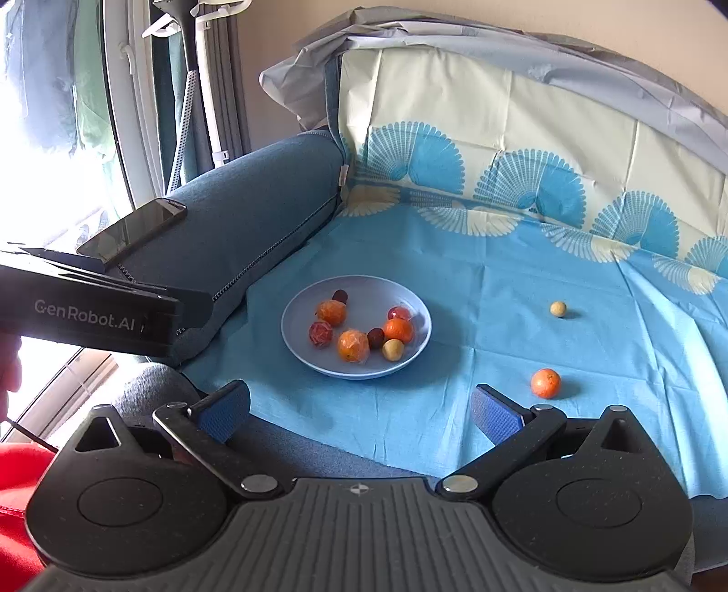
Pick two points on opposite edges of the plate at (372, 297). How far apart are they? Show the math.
True size ≈ 19.6 cm
Edge pixels: (281, 327), (431, 327)
Size in pixels = 431 - 281 = 150 px
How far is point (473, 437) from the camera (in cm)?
33.1
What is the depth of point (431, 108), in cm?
66.7
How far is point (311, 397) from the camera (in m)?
0.375
